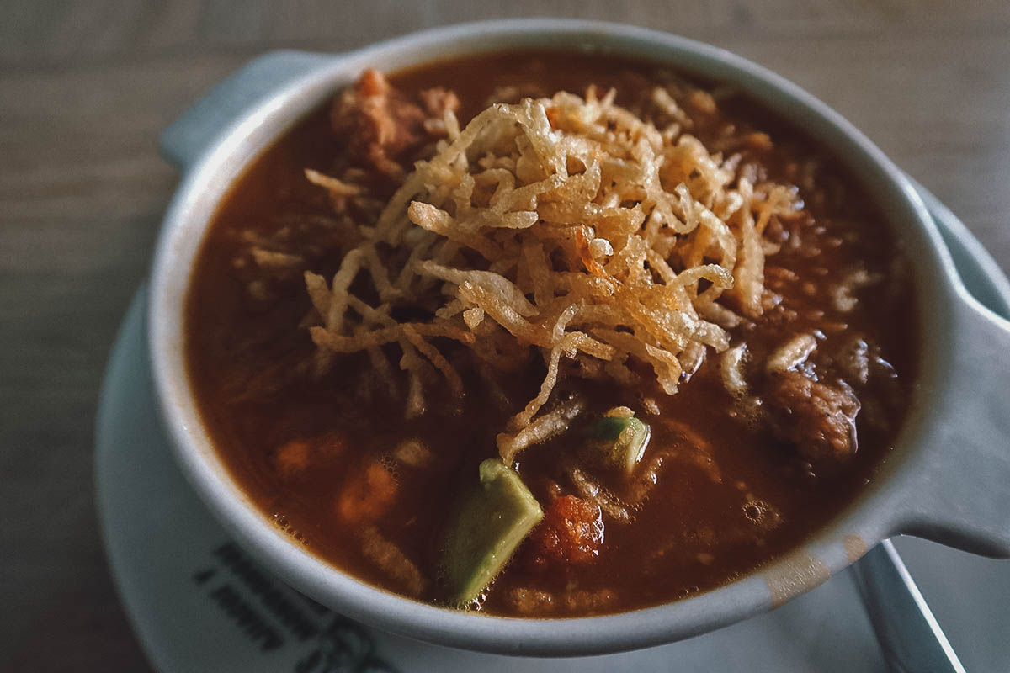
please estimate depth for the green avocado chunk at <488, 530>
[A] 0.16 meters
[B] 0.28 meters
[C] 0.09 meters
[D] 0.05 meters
A
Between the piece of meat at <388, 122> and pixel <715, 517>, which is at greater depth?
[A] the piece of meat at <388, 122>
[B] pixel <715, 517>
A
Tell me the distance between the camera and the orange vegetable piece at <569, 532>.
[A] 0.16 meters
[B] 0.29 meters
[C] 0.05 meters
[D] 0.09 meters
A
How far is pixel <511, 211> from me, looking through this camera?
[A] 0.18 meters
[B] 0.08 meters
A
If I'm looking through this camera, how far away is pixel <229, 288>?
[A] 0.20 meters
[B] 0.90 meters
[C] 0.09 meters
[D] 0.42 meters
A
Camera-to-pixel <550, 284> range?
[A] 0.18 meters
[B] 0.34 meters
A
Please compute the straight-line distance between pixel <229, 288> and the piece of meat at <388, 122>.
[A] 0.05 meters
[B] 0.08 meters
A
